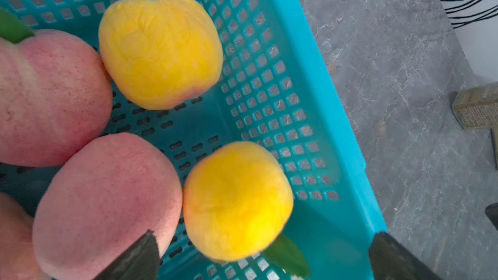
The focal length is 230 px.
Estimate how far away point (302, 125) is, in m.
0.15
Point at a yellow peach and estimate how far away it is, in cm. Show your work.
Position in the image: (238, 201)
Endpoints: (186, 229), (293, 204)
Size in the image = sqrt((293 - 186)^2 + (229 - 204)^2) = 110 px
Actual size: about 6.9 cm
Distance = focal length * actual size / size in the image = 230 * 6.9 / 110 = 14.4 cm
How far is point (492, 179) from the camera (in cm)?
38.1
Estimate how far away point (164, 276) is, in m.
0.18
